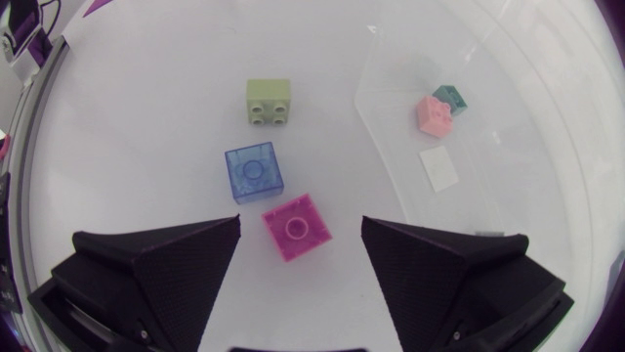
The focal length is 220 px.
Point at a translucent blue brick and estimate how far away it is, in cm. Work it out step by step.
Pixel: (257, 184)
Edge pixels: (229, 178), (278, 167)
Span in the image = √((278 − 229)² + (178 − 167)²) = 50 px
Actual span ≈ 3.1 cm
Depth = focal length × actual span ÷ span in the image = 220 × 3.1 ÷ 50 = 13.6 cm
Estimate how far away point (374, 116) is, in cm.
19.3
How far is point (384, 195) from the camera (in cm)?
16.5
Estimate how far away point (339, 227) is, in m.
0.150
